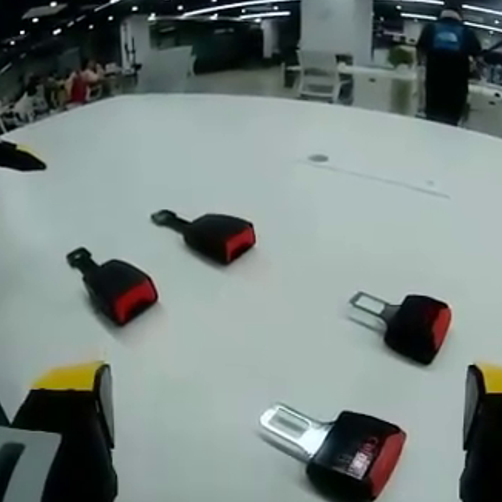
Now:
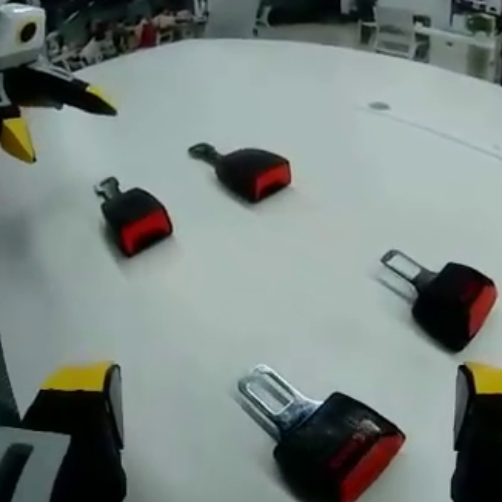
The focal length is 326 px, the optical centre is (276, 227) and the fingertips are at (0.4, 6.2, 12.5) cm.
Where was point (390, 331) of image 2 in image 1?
[368, 358]
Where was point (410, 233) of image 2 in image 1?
[367, 274]
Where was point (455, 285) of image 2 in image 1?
[415, 313]
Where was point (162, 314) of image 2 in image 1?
[170, 374]
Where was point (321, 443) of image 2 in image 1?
[342, 453]
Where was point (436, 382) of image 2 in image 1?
[417, 393]
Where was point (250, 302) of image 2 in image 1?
[246, 353]
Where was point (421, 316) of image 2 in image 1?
[392, 342]
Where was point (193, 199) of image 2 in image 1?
[168, 266]
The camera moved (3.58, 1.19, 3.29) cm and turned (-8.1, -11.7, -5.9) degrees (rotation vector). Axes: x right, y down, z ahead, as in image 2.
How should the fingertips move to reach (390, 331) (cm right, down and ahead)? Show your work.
Match in image 1: (368, 358)
Lens distortion: noticeable, but triangulation still works here
Without the rotation = (368, 358) rotated by (8.1, 11.7, 5.9) degrees = (426, 327)
Parallax in x = 426 - 390 = 36 px
Pixels from centre = 426 - 276 = 150 px
Depth = (focal length * move right - pixels from centre * move ahead) / parallax = (326 * 3.58 - 150 * 3.29) / 36 = (1167.08 - 493.5) / 36 = 673.58 / 36 = 18.7 cm
Right of the camera: about 7.1 cm
Down from the camera: about 6.6 cm
Offset = (right, down, depth) - fingertips = (7.1, 6.6, 18.7) - (0.4, 6.2, 12.5) = (6.7, 0.4, 6.2) cm
Would the fingertips close on that exact spot? no
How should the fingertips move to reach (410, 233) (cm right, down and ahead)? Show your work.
Match in image 1: (367, 274)
Lens distortion: too large to triangulate
Estimated depth: about 26.3 cm
Right of the camera: about 11.5 cm
Down from the camera: about 0.5 cm
Offset = (right, down, depth) - fingertips = (11.5, 0.5, 26.3) - (0.4, 6.2, 12.5) = (11.1, -5.7, 13.8) cm
Would the fingertips close on that exact spot? no
